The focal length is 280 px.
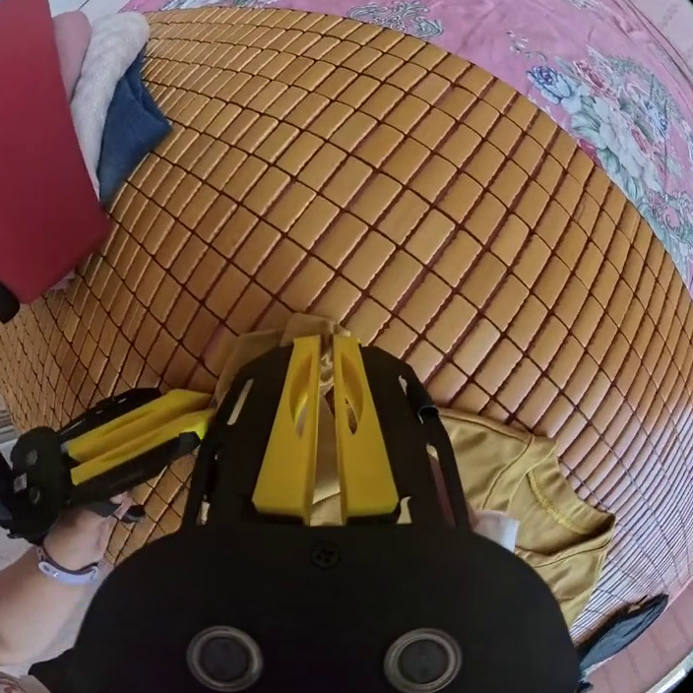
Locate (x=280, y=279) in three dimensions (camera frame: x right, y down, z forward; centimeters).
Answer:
(-4.6, -4.7, 18.3)

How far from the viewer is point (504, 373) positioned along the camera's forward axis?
17.8 centimetres

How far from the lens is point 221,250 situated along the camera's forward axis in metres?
0.184

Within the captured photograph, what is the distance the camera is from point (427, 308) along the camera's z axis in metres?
0.178

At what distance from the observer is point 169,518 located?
0.700 ft

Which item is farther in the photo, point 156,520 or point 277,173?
point 156,520

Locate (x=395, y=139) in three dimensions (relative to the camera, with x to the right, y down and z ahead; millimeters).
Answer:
(38, -151, 167)

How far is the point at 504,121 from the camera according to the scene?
0.158 meters

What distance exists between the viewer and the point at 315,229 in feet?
0.583

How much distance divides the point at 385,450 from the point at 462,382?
5.11 inches

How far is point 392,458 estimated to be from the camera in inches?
2.72

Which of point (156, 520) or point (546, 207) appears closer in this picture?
point (546, 207)

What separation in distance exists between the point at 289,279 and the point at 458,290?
11.5 centimetres

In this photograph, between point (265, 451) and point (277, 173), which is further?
point (277, 173)

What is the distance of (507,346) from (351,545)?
0.176m

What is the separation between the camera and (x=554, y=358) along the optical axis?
0.174 m

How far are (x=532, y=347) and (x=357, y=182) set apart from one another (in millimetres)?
171

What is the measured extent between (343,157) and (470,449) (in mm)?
231

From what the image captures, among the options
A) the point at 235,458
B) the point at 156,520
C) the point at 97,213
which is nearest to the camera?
the point at 235,458

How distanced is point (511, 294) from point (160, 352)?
274mm

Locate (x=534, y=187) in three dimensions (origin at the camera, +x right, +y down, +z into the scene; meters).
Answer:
(0.147, -0.119, 0.163)

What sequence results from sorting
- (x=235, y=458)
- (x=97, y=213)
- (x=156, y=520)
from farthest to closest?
(x=156, y=520), (x=97, y=213), (x=235, y=458)

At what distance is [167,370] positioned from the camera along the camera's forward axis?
19.7 centimetres
